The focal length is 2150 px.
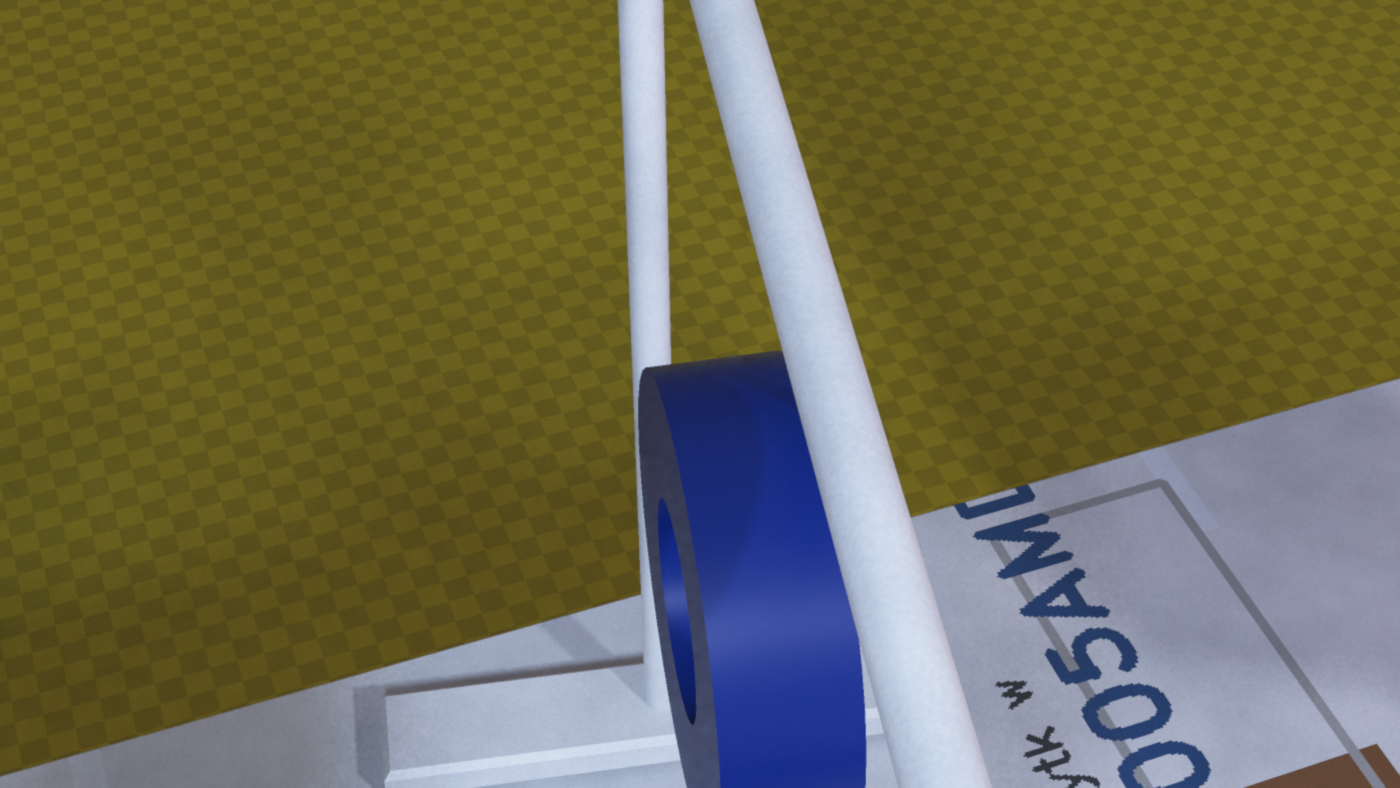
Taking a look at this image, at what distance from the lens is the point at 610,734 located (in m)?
0.605

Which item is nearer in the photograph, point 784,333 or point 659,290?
point 784,333

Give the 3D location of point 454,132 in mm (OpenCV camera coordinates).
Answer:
(-230, -245, 2015)

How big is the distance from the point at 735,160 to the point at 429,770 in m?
0.342

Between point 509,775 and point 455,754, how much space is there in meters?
0.016

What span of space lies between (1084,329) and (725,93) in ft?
5.082

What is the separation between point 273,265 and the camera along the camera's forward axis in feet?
6.175

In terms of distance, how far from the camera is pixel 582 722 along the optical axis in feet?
1.994

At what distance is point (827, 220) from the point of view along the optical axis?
1.921 meters

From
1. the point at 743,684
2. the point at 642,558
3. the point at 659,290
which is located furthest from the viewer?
the point at 642,558

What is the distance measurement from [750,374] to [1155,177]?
1734 mm

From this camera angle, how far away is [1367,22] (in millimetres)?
2132

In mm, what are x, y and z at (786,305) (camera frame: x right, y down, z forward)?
(11, -11, 270)

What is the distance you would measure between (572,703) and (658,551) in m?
0.306

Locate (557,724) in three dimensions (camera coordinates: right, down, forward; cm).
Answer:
(-4.0, 9.3, 60.7)

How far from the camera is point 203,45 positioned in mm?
2116

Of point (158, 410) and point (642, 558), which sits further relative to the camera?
point (158, 410)

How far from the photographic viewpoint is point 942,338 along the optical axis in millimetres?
1811

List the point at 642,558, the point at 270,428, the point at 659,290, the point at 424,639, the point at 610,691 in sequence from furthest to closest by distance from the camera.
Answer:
1. the point at 270,428
2. the point at 424,639
3. the point at 610,691
4. the point at 642,558
5. the point at 659,290

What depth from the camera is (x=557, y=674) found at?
0.621 metres

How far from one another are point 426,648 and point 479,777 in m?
0.990

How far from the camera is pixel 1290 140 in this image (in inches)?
78.68

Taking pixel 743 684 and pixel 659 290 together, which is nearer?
pixel 743 684
